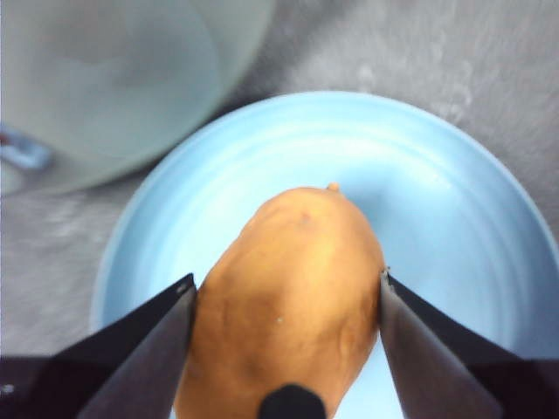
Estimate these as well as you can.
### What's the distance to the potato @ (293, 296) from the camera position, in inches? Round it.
4 inches

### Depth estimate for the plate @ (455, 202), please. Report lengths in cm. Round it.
19 centimetres

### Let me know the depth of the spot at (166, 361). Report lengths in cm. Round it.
10 centimetres

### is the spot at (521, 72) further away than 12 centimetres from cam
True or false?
true

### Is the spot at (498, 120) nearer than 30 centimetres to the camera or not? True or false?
true

